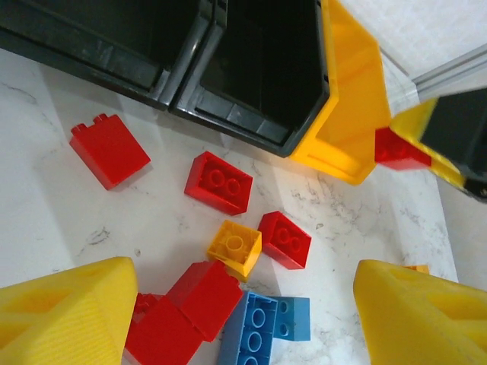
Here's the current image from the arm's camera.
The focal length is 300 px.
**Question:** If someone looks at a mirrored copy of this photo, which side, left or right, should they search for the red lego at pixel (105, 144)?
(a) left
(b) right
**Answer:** b

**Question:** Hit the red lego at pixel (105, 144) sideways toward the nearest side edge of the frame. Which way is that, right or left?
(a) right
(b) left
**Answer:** b

